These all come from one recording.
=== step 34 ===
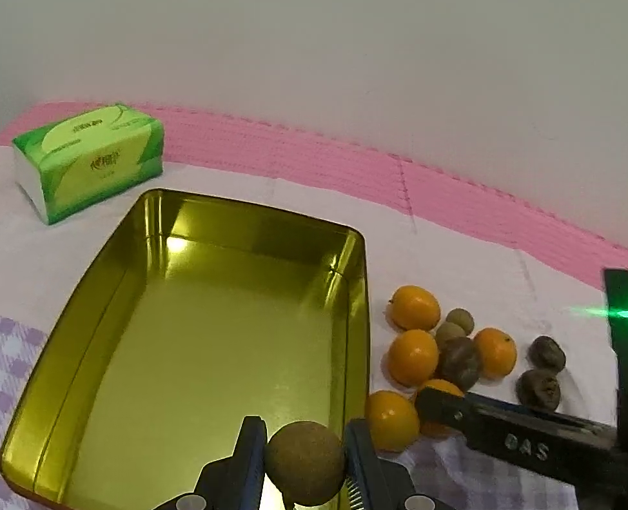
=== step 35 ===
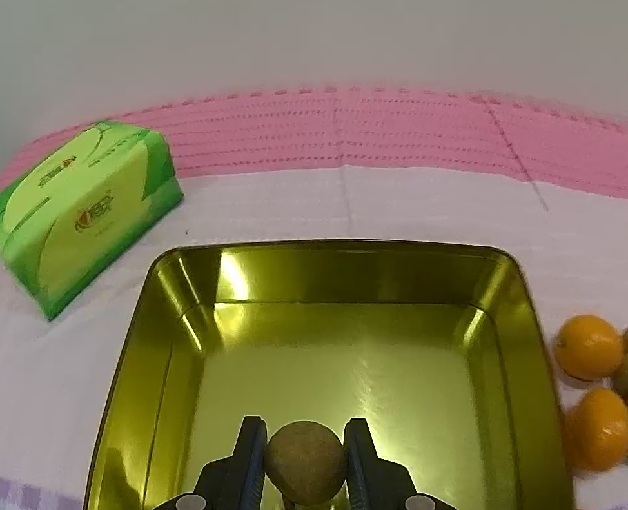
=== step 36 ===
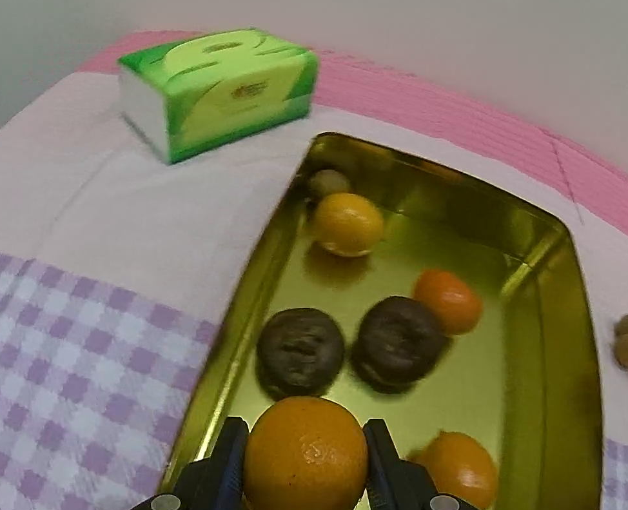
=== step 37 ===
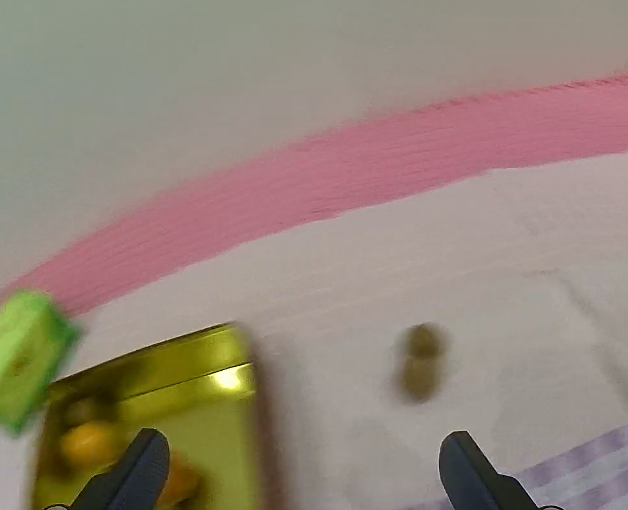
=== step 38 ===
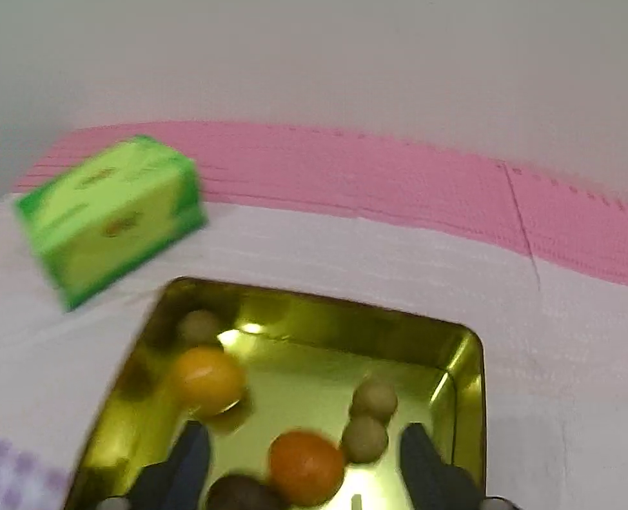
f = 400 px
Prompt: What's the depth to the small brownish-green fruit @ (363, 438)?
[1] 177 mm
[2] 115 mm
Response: [1] 177 mm

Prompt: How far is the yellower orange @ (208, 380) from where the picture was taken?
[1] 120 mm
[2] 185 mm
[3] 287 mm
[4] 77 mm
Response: [2] 185 mm

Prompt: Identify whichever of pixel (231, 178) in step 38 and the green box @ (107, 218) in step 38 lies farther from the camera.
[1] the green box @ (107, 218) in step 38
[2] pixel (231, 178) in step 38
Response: [2] pixel (231, 178) in step 38

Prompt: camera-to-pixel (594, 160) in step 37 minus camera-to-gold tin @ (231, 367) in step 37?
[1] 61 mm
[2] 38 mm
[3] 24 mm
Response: [1] 61 mm

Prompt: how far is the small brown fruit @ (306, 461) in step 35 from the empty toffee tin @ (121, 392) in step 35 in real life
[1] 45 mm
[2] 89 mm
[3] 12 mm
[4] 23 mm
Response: [2] 89 mm

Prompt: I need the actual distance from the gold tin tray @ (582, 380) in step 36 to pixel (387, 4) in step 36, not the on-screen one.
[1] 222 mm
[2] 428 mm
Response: [2] 428 mm

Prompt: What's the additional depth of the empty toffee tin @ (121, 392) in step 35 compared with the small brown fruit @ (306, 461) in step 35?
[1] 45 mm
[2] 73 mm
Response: [1] 45 mm

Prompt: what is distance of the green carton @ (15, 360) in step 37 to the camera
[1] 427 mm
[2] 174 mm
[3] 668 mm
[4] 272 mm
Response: [4] 272 mm

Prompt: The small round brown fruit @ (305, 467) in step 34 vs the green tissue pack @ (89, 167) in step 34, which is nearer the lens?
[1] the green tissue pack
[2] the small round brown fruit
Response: [2] the small round brown fruit

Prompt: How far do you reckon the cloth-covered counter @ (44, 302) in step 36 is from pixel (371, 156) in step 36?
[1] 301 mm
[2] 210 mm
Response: [2] 210 mm

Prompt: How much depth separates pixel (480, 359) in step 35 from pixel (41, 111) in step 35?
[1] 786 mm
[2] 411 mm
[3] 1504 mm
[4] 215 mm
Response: [4] 215 mm

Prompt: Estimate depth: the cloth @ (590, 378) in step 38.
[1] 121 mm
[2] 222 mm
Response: [2] 222 mm

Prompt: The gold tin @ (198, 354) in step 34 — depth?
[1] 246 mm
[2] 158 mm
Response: [1] 246 mm

